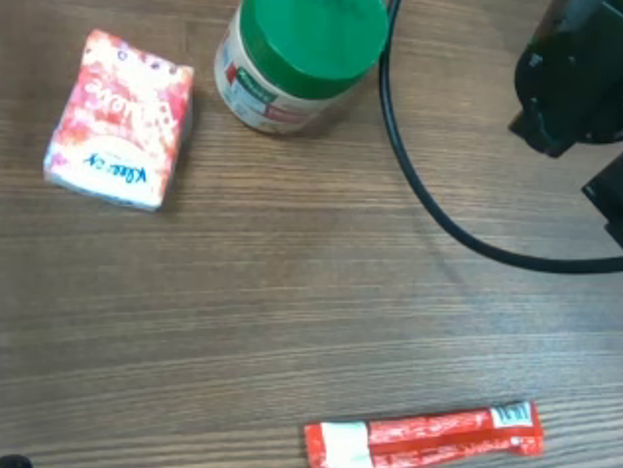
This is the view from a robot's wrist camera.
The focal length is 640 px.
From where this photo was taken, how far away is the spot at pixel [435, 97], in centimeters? roughly 41.0cm
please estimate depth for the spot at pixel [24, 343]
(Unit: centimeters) roughly 30.5cm
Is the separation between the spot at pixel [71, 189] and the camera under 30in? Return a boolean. true
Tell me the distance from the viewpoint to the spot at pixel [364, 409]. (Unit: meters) roughly 0.358m
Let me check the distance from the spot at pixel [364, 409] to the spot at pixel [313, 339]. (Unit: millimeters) roughly 51mm
